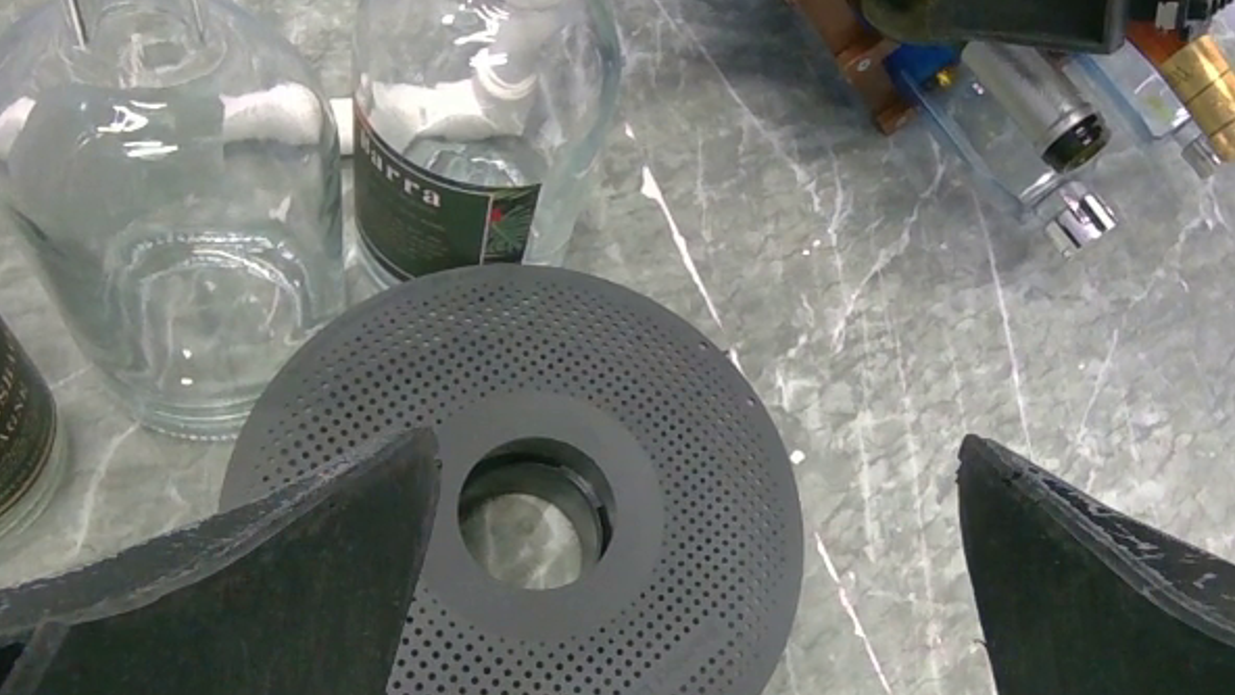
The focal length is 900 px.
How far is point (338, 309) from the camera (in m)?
0.339
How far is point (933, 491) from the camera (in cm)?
45.4
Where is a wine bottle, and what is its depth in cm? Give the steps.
Pixel: (153, 124)
Edges: (2, 202), (285, 41)
Size in pixels = sqrt((285 - 2)^2 + (202 - 41)^2) = 326 px
Real size: about 8.4 cm
Distance = focal length * real size / size in pixels = 900 * 8.4 / 326 = 23.2 cm
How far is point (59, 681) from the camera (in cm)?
6.6
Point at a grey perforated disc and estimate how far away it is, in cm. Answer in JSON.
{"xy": [570, 691], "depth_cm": 29.0}
